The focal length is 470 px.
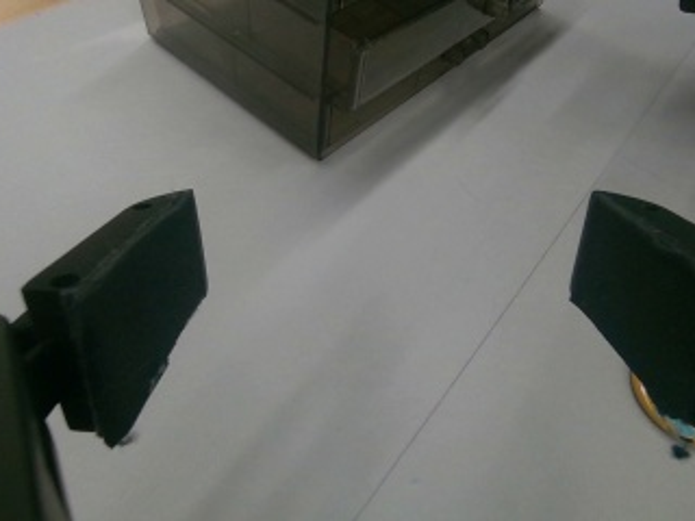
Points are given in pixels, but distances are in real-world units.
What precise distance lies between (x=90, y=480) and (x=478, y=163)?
8.29 inches

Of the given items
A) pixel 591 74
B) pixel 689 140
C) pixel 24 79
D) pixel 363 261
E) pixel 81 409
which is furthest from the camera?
pixel 591 74

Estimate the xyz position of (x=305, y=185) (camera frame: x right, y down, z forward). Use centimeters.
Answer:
(-2.0, -3.5, 22.0)

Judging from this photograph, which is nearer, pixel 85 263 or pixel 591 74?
pixel 85 263

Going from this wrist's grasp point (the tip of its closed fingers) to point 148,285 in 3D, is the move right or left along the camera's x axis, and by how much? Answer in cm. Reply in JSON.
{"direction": "left", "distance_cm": 4.1}

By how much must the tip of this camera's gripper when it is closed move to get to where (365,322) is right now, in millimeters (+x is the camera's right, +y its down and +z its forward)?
(1, 29, 78)

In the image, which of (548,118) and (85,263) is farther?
(548,118)

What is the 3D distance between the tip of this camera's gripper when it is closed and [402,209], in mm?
114

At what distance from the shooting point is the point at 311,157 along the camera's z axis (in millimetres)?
230

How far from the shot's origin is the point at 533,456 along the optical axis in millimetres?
163

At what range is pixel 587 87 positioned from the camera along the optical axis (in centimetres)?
28.8

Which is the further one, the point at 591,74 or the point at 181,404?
the point at 591,74

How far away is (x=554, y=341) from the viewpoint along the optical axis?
18.9cm

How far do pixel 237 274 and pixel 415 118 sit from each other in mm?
132

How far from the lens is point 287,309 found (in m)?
0.18

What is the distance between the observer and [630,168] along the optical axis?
0.25m

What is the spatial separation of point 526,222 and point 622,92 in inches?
5.51

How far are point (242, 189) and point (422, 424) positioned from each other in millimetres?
127

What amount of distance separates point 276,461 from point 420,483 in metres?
0.05

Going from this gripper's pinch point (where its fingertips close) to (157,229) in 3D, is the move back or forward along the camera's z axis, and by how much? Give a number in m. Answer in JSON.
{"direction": "back", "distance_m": 0.024}

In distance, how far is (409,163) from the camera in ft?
0.77

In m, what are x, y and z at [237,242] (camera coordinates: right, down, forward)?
(-0.046, -0.008, 0.200)

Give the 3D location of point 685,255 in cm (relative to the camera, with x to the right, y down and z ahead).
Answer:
(5.2, -0.1, 7.1)

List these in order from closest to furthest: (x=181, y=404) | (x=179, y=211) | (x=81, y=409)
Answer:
(x=81, y=409)
(x=179, y=211)
(x=181, y=404)

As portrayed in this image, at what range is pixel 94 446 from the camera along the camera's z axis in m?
0.15

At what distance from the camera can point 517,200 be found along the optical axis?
0.753ft

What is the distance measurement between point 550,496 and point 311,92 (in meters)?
0.18
